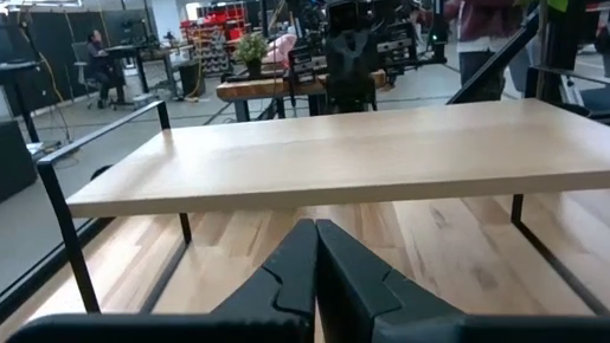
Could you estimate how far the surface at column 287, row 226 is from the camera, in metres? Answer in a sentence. The z-distance from the camera to the surface at column 287, row 226 is 0.507 metres.
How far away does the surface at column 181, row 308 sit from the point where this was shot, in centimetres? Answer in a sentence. From the viewpoint of this photo, the surface at column 181, row 308 is 37.6 centimetres away.
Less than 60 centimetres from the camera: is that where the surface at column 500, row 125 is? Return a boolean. true
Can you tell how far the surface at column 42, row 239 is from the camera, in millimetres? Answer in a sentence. Measured from the camera, the surface at column 42, row 239 is 2388 millimetres away.
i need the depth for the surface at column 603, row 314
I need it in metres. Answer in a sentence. The estimated depth of the surface at column 603, row 314 from the camera is 0.328 metres.
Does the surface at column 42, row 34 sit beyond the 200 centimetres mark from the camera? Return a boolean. true
